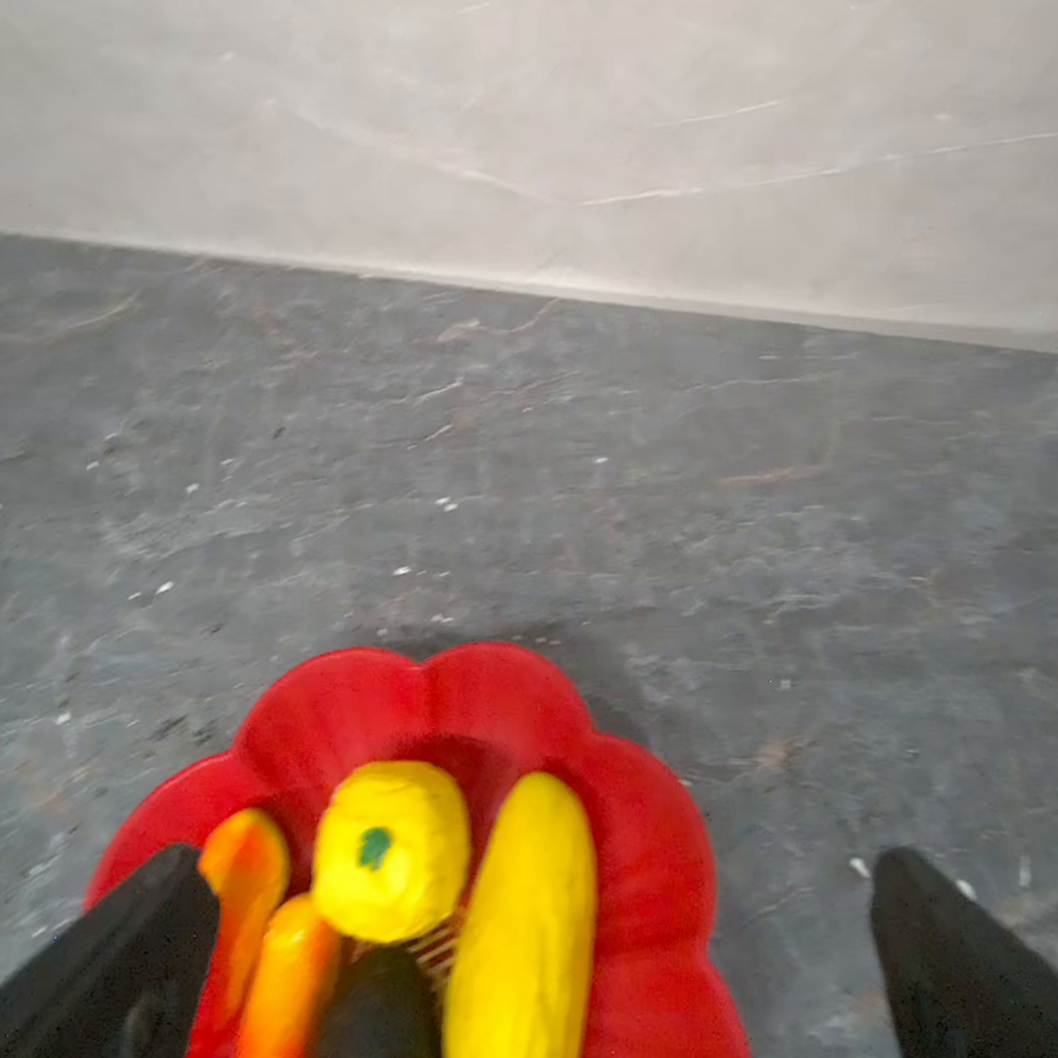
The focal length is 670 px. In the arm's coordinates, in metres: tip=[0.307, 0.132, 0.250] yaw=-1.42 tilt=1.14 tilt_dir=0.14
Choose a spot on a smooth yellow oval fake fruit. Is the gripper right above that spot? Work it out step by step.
Smooth yellow oval fake fruit: at (524, 957)
Going straight down, the gripper lands at: (529, 986)
Error right in the picture ≈ -0.002 m
Error up in the picture ≈ 0.008 m
Picture right, in the arm's axes = (cos(yaw), sin(yaw)) = (cos(-1.42), sin(-1.42)) = (0.150, -0.989)
Picture up, in the arm's axes = (-sin(yaw), cos(yaw)) = (0.989, 0.150)
Move = error right · picture right + error up · picture up = -0.002 · (0.150, -0.989) + 0.008 · (0.989, 0.150) = (0.008, 0.003) m
Goal = tip + move = (0.307, 0.132) + (0.008, 0.003) = (0.315, 0.135) m
Length of the move = √(0.008² + 0.003²) = 0.009 m
Lined up (within 0.02 m)? 0.009 < 0.02, so yes
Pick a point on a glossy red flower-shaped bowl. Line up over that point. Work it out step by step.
Glossy red flower-shaped bowl: at (477, 710)
Going straight down, the gripper lands at: (529, 986)
Error right in the picture ≈ -0.026 m
Error up in the picture ≈ 0.103 m
Picture right, in the arm's axes = (cos(yaw), sin(yaw)) = (cos(-1.42), sin(-1.42)) = (0.150, -0.989)
Picture up, in the arm's axes = (-sin(yaw), cos(yaw)) = (0.989, 0.150)
Move = error right · picture right + error up · picture up = -0.026 · (0.150, -0.989) + 0.103 · (0.989, 0.150) = (0.098, 0.041) m
Goal = tip + move = (0.307, 0.132) + (0.098, 0.041) = (0.405, 0.173) m
Length of the move = √(0.098² + 0.041²) = 0.106 m
Already lined up (within 0.02 m)? 0.106 ≥ 0.02, so no
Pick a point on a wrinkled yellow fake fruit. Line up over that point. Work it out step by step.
Wrinkled yellow fake fruit: at (391, 839)
Going straight down, the gripper lands at: (529, 986)
Error right in the picture ≈ -0.053 m
Error up in the picture ≈ 0.042 m
Picture right, in the arm's axes = (cos(yaw), sin(yaw)) = (cos(-1.42), sin(-1.42)) = (0.150, -0.989)
Picture up, in the arm's axes = (-sin(yaw), cos(yaw)) = (0.989, 0.150)
Move = error right · picture right + error up · picture up = -0.053 · (0.150, -0.989) + 0.042 · (0.989, 0.150) = (0.034, 0.059) m
Goal = tip + move = (0.307, 0.132) + (0.034, 0.059) = (0.341, 0.191) m
Length of the move = √(0.034² + 0.059²) = 0.068 m
Already lined up (within 0.02 m)? 0.068 ≥ 0.02, so no
